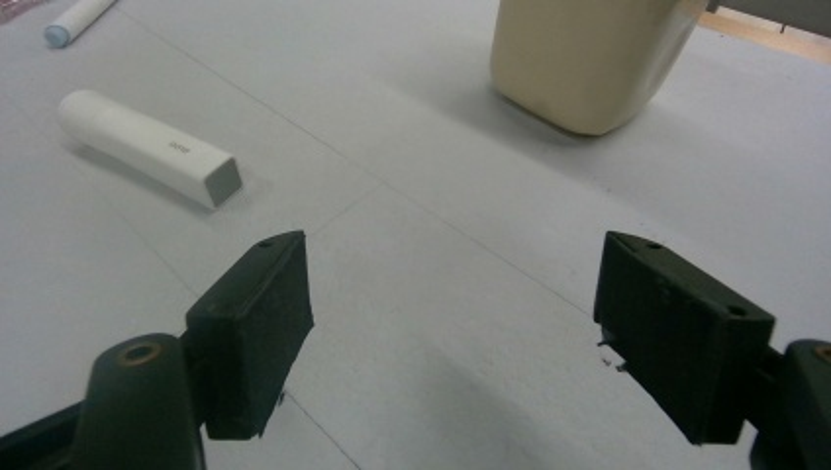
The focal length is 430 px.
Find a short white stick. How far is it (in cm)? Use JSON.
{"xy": [146, 147], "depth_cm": 17.9}
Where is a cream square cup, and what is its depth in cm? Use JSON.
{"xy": [588, 59], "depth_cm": 19.5}
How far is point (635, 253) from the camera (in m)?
0.085
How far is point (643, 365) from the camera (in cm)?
8.3
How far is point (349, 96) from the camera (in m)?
0.245
